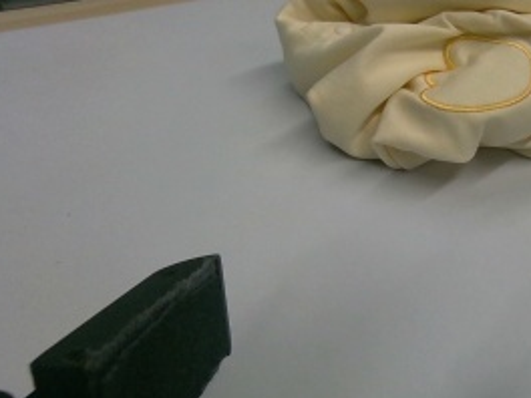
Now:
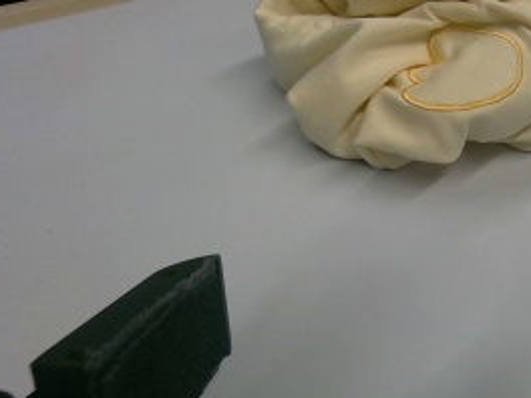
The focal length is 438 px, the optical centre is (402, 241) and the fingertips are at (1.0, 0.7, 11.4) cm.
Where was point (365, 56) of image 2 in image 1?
[385, 59]
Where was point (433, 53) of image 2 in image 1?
[449, 60]
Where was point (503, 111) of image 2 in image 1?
[518, 114]
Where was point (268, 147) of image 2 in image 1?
[283, 147]
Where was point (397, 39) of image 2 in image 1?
[415, 45]
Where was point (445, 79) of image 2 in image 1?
[461, 83]
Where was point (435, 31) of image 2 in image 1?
[451, 39]
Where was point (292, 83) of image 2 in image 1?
[311, 84]
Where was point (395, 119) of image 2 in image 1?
[412, 119]
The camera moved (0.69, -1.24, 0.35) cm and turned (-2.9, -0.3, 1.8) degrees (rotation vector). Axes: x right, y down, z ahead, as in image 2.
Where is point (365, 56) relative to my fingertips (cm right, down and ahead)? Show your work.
Match in image 1: (385, 59)
Lens distortion: small
Corrected for the turn = (385, 59) rotated by (2.9, 0.3, -1.8) degrees = (381, 33)
Disparity in y = 33 - 56 = -23 px
Pixels from centre = 33 - 241 = -208 px
Depth = (focal length * move down - pixels from centre * move ahead) / disparity = (438 * (-1.24) - (-208) * 0.35) / (-23) = (-543.12 - (-72.8)) / (-23) = -470.32 / (-23) = 20.4 cm
Right of the camera = (x - centre x) * depth / focal length = (365 - 402) * 20.4 / 438 = -1.7 cm
Down from the camera = (y - centre y) * depth / focal length = (56 - 241) * 20.4 / 438 = -8.6 cm
Offset = (right, down, depth) - fingertips = (-1.7, -8.6, 20.4) - (1.0, 0.7, 11.4) = (-2.7, -9.3, 9.0) cm
Between the fingers? no
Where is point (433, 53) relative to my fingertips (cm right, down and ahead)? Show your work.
Match in image 1: (449, 60)
Lens distortion: small
Corrected for the turn = (449, 60) rotated by (2.9, 0.3, -1.8) degrees = (446, 32)
Disparity in y = 32 - 53 = -21 px
Pixels from centre = 32 - 241 = -209 px
Depth = (focal length * move down - pixels from centre * move ahead) / disparity = (438 * (-1.24) - (-209) * 0.35) / (-21) = (-543.12 - (-73.15)) / (-21) = -469.97 / (-21) = 22.4 cm
Right of the camera = (x - centre x) * depth / focal length = (433 - 402) * 22.4 / 438 = 1.6 cm
Down from the camera = (y - centre y) * depth / focal length = (53 - 241) * 22.4 / 438 = -9.6 cm
Offset = (right, down, depth) - fingertips = (1.6, -9.6, 22.4) - (1.0, 0.7, 11.4) = (0.6, -10.3, 11.0) cm
Between the fingers? no
